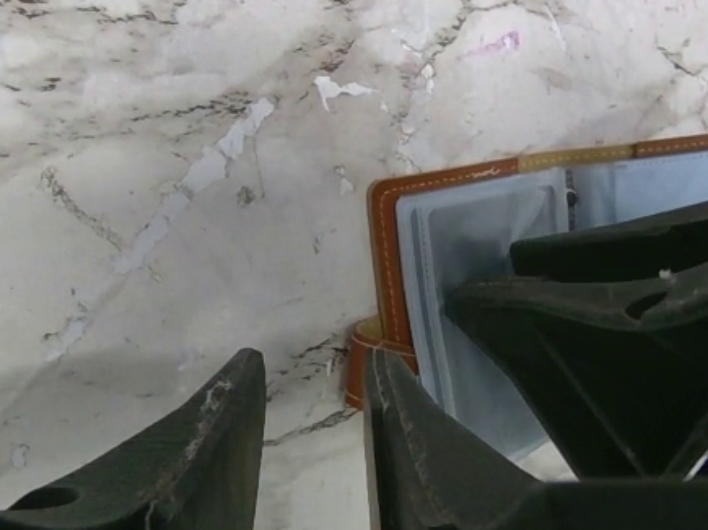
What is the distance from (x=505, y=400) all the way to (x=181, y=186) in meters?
0.126

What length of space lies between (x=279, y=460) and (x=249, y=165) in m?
0.086

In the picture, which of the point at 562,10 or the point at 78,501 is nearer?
the point at 78,501

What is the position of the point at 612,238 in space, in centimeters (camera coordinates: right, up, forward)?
(7.0, 0.7, 19.2)

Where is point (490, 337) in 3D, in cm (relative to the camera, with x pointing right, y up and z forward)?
(4.0, -2.1, 20.5)

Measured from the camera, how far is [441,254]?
21.6cm

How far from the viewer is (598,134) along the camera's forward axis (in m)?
0.253

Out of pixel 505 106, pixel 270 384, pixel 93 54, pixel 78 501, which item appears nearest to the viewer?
pixel 78 501

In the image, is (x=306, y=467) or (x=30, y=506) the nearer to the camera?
(x=30, y=506)

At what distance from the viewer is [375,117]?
0.206 m

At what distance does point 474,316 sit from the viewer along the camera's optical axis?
20.5cm

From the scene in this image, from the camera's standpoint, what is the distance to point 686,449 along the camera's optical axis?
0.493 ft

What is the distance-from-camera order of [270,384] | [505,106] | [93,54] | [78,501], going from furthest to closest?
[505,106] > [270,384] > [93,54] > [78,501]

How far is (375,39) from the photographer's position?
0.666ft

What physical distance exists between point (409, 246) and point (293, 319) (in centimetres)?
4.1

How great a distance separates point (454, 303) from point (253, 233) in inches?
2.51

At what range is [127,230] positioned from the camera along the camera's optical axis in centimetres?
17.5

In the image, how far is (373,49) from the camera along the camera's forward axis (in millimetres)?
203

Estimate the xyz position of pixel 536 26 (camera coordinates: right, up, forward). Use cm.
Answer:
(6.0, 7.8, 23.3)

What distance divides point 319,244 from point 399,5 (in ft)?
0.240

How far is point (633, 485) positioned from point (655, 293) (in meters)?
0.128

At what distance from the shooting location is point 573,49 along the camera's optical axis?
9.55 inches

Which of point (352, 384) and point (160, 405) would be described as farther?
point (352, 384)
